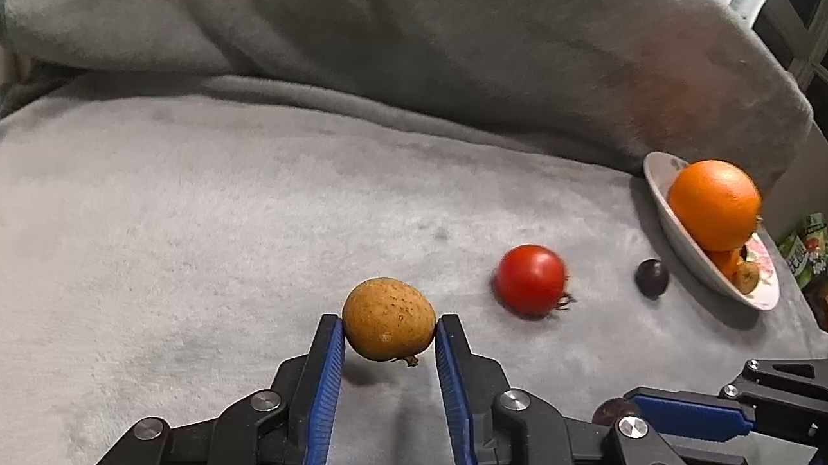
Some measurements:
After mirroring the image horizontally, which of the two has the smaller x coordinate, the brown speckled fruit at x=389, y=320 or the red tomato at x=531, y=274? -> The red tomato
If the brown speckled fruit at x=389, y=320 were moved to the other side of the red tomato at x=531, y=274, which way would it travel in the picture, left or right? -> Right
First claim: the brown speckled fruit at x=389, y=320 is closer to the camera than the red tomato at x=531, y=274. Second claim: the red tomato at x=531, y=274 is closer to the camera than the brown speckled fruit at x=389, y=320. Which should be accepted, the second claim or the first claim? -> The first claim
